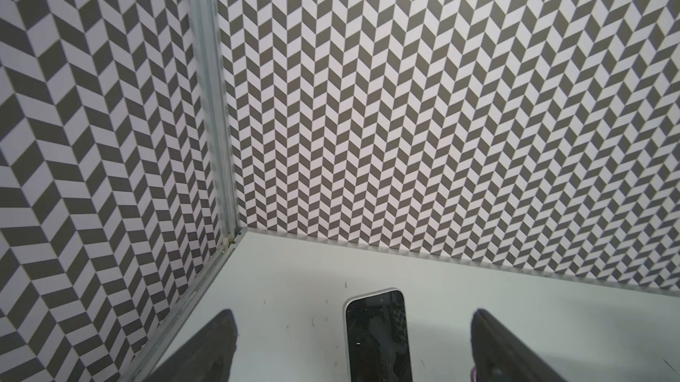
> How far is the phone at (374, 312) from the end of the gripper fingers?
about 7.7 in
